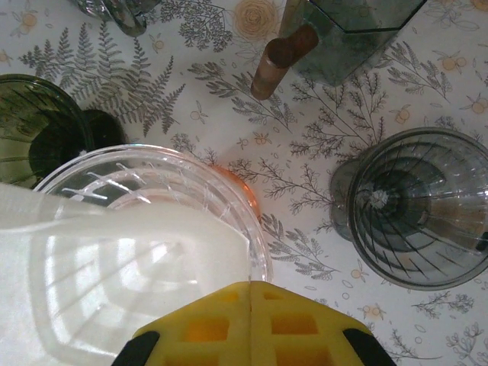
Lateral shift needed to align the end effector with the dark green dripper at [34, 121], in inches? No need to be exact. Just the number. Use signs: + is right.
-7
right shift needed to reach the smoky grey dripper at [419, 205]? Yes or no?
yes
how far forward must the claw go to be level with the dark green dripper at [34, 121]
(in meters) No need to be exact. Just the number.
0.17
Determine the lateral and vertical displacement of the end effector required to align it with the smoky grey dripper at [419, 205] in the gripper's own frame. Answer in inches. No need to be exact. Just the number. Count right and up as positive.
[6, -2]
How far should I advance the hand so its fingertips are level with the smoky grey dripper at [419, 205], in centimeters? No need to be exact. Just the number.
14
